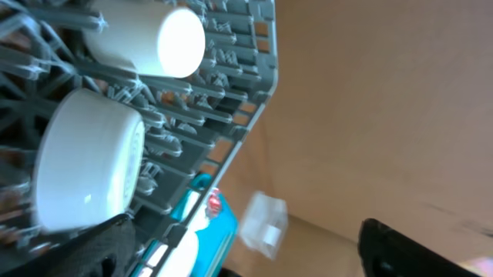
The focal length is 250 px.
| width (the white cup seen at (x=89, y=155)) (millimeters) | 81 |
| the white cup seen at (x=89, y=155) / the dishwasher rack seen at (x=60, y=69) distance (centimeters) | 10.2 |
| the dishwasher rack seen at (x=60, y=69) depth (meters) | 0.225 |
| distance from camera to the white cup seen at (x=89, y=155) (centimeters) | 18.1 |
